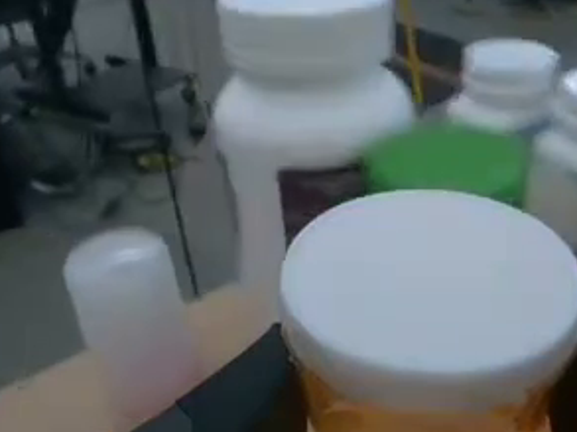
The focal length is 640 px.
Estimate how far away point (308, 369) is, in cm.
9.0
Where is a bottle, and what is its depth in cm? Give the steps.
Location: (314, 101)
Edge pixels: (224, 155), (410, 124)
Size in the image = √((410 − 224)² + (155 − 124)²) = 189 px
True size ≈ 5.8 cm
Distance = focal length × true size ÷ size in the image = 640 × 5.8 ÷ 189 = 19.6 cm
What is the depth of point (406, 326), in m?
0.086
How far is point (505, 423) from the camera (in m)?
0.088
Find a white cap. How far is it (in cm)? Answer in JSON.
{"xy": [432, 279], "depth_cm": 9.3}
